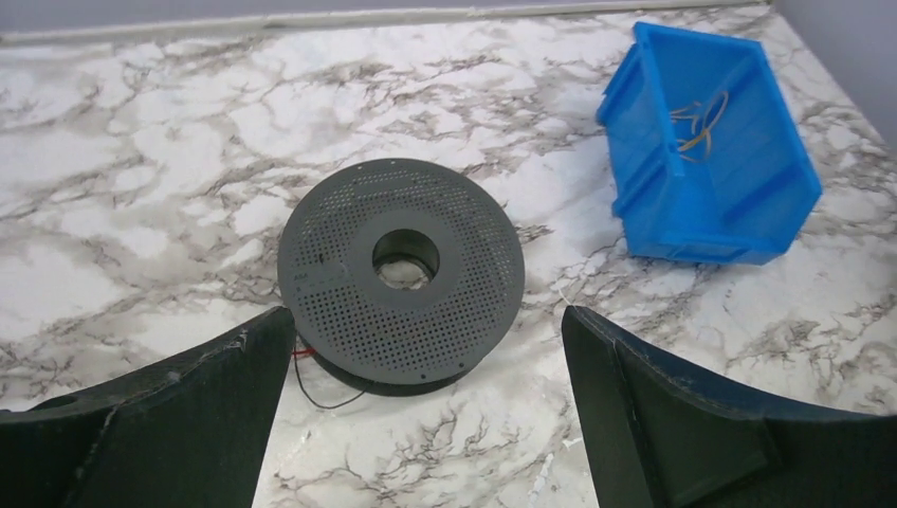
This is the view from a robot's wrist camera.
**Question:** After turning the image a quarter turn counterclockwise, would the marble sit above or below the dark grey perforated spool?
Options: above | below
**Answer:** below

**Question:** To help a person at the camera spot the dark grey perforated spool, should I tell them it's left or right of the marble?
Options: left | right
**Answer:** right

